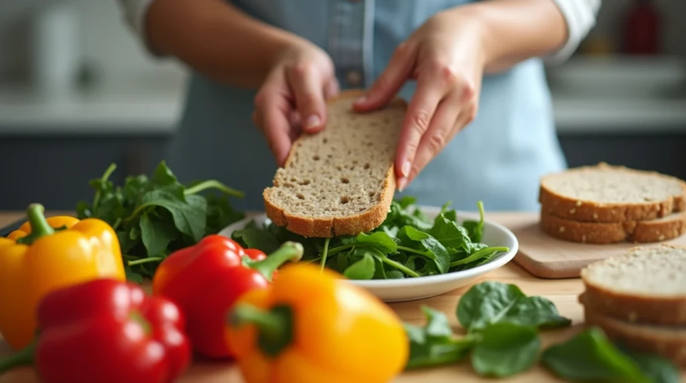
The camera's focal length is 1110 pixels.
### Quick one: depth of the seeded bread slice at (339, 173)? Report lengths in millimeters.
Roughly 1071 millimeters from the viewpoint.

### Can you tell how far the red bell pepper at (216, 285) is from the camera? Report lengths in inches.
About 31.8 inches from the camera.

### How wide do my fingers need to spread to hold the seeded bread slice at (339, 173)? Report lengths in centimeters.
Around 11.0 centimeters, I'd say.

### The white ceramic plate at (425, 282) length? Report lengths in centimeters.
Somewhere around 23.2 centimeters.

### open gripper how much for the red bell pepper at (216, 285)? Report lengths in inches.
It's about 3.4 inches across.

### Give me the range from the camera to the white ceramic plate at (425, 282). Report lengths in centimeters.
87.2 centimeters.

